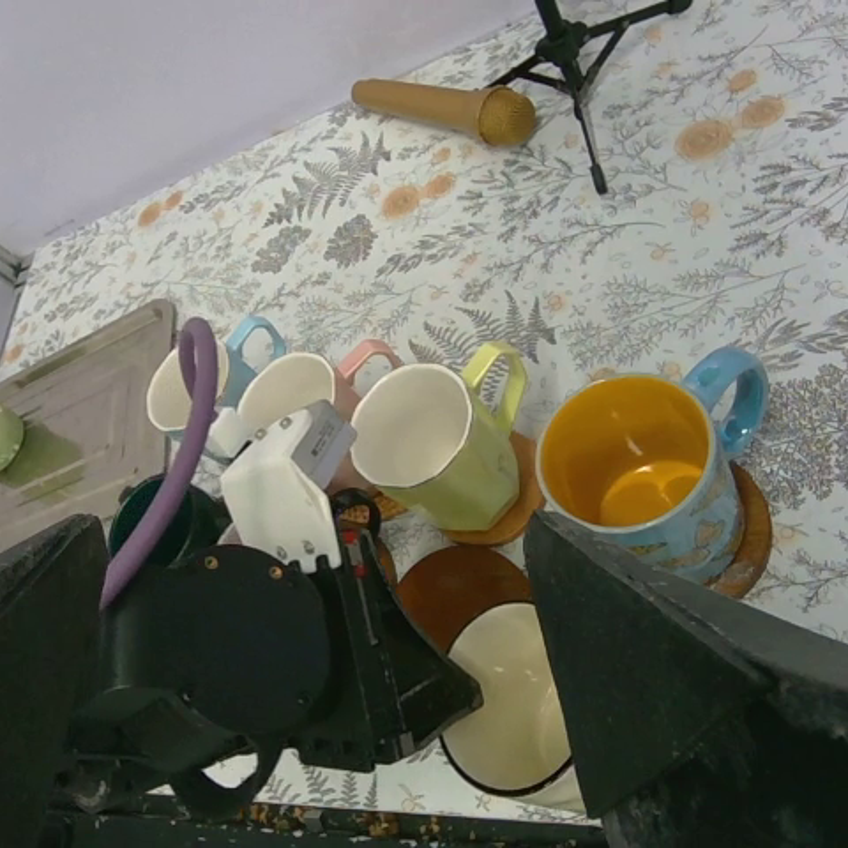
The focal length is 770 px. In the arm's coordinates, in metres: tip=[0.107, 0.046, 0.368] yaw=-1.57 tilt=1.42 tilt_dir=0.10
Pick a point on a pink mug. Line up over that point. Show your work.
Pink mug: at (297, 380)
Where the gripper would land: (684, 741)
Offset right in the image ≈ -0.181 m
Offset up in the image ≈ 0.239 m
Image right, in the arm's axes = (cos(yaw), sin(yaw)) = (cos(-1.57), sin(-1.57)) = (0.001, -1.000)
Image up, in the arm's axes = (-sin(yaw), cos(yaw)) = (1.000, 0.001)
Move = offset right * image right + offset up * image up = -0.181 * (0.001, -1.000) + 0.239 * (1.000, 0.001) = (0.239, 0.181) m
New position = tip + move = (0.107, 0.046) + (0.239, 0.181) = (0.346, 0.227) m
Distance to move = sqrt(0.239^2 + 0.181^2) = 0.300 m
Lined up to begin with (within 0.02 m)? 0.300 >= 0.02, so no
